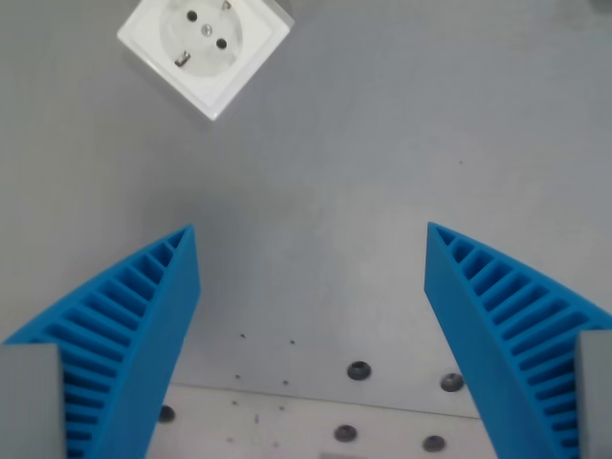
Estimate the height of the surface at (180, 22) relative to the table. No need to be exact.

It's 35mm up.

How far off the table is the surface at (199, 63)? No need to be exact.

Its height is 40mm.

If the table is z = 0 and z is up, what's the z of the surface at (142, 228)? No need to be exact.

It's 0mm up.

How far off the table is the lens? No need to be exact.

The camera is at 342mm.

